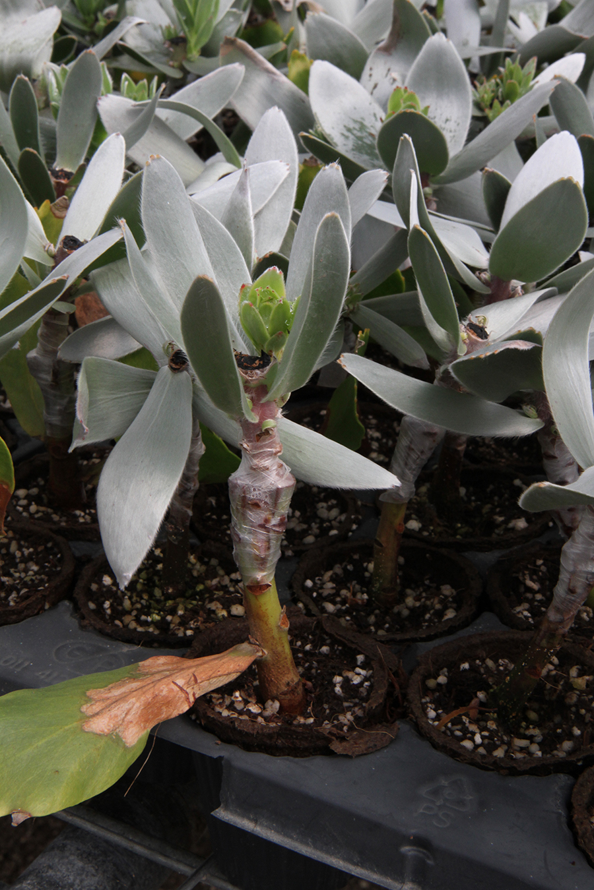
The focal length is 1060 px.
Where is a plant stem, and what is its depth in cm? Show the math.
Location: (264, 543)
Edge pixels: (250, 372), (285, 711)
Apparent size = √((285 − 250)² + (711 − 372)²) = 341 px
True size ≈ 8.4 cm
Depth = focal length × true size ÷ apparent size = 1060 × 8.4 ÷ 341 = 26.1 cm
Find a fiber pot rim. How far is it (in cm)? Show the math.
Location: (305, 732)
Edge pixels: (197, 699), (389, 704)
Apparent size = √((389 − 197)² + (704 − 699)²) = 192 px
True size ≈ 5.4 cm
Depth = focal length × true size ÷ apparent size = 1060 × 5.4 ÷ 192 = 29.8 cm
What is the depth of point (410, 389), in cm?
27.1
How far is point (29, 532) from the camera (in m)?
0.374
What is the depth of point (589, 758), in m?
0.291
